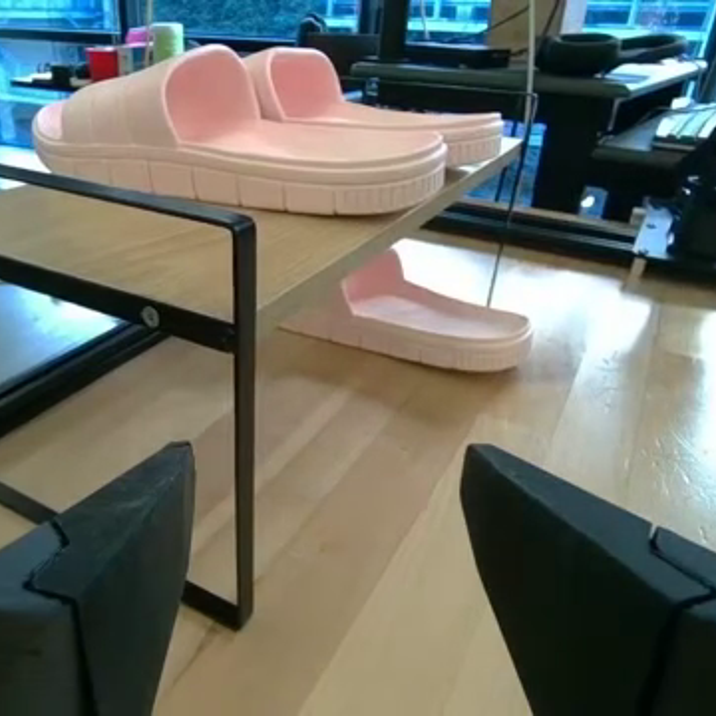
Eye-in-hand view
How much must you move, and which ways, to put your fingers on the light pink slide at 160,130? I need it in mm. left by 65 millimeters, up by 56 millimeters, forward by 226 millimeters
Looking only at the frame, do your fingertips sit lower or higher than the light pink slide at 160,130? lower
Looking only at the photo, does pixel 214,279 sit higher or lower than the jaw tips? higher
